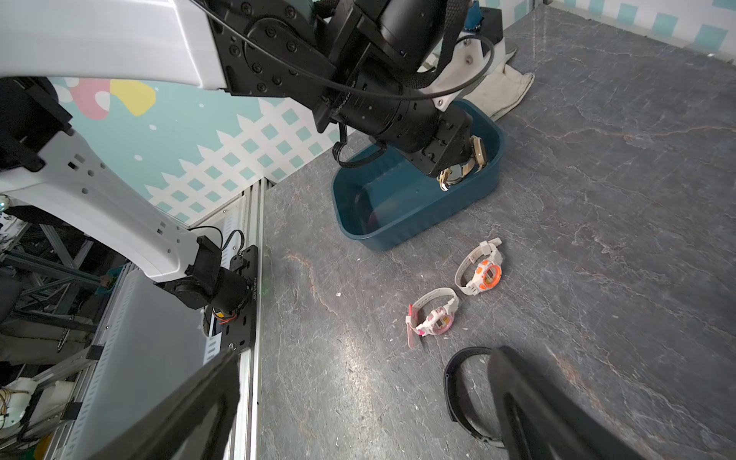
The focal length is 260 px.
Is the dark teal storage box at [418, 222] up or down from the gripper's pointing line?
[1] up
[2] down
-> [2]
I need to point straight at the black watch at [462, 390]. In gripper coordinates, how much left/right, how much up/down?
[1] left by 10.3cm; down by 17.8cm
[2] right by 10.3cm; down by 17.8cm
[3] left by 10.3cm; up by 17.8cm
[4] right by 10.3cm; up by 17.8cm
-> [2]
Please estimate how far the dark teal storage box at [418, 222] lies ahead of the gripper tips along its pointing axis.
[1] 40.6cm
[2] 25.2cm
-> [2]
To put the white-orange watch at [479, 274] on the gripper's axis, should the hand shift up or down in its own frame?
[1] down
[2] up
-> [1]
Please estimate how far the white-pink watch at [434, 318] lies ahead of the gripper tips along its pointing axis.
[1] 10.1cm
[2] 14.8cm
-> [2]
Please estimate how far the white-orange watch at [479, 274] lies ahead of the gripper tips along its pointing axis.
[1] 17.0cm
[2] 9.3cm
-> [1]
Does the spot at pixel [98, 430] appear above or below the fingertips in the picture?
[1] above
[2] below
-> [2]
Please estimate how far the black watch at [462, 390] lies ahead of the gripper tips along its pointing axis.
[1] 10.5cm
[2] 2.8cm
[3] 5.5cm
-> [1]
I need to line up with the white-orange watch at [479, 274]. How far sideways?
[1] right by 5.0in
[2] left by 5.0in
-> [1]
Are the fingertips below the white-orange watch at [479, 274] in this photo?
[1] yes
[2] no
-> [1]
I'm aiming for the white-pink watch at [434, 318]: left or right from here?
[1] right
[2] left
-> [1]
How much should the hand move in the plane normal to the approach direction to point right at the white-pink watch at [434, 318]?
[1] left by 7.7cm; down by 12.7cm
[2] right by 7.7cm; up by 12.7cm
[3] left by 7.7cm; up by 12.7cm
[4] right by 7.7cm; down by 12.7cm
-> [4]
